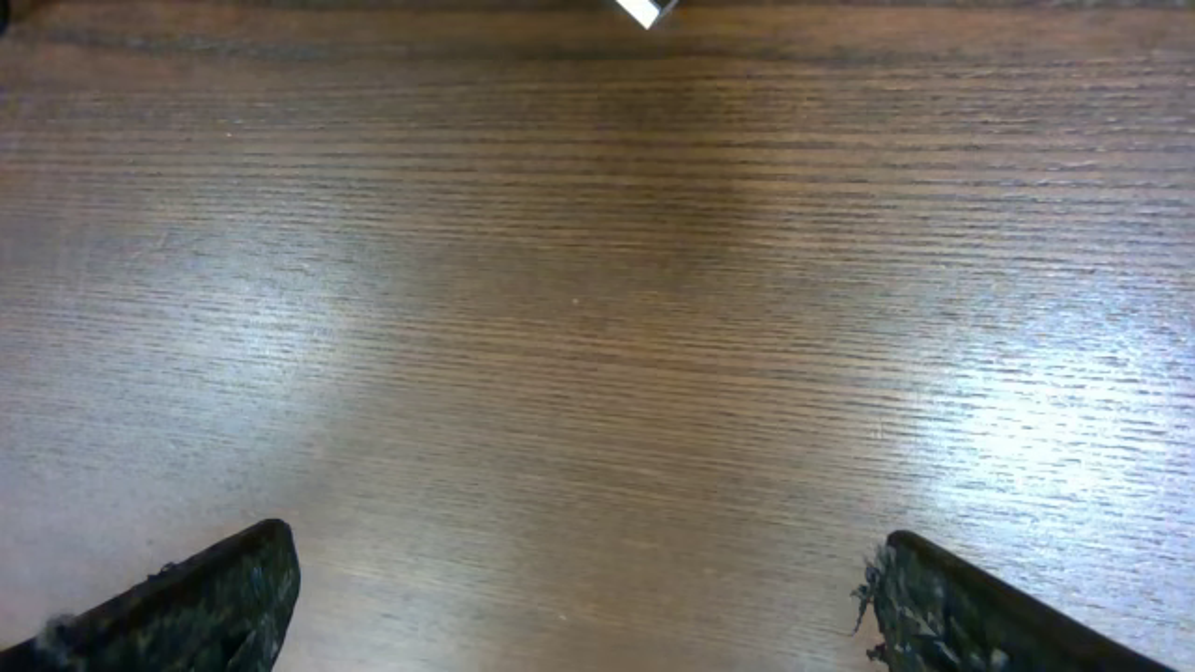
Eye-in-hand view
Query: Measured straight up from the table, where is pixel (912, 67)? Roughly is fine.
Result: 0.00 m
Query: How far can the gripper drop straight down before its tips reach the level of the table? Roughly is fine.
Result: 0.06 m
